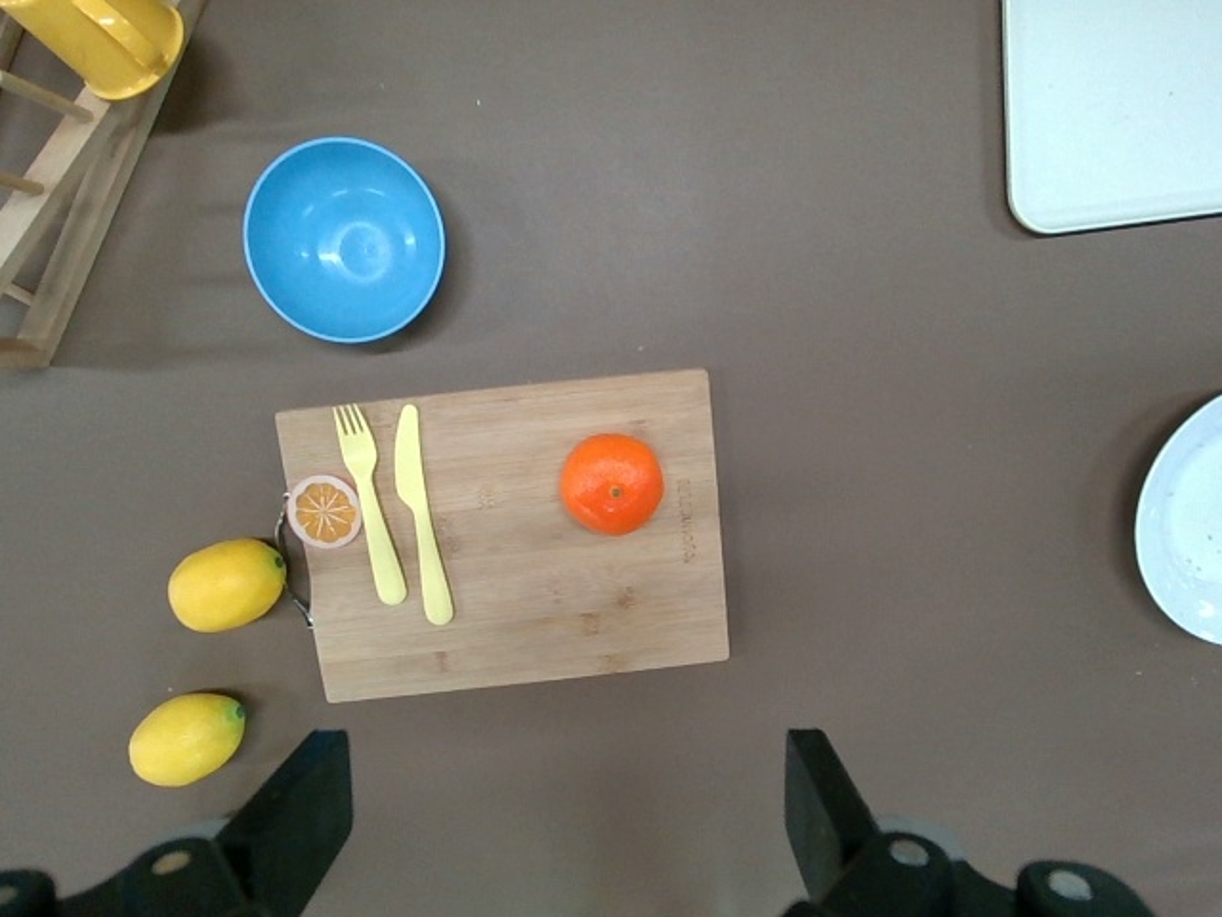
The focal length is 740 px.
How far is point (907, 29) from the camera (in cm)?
54.4
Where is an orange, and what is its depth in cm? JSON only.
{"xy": [613, 486], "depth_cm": 52.0}
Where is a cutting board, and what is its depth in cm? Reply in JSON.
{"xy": [558, 600], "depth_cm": 59.1}
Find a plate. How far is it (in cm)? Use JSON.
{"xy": [1180, 491], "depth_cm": 60.7}
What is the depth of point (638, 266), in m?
0.56
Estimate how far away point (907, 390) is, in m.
0.59
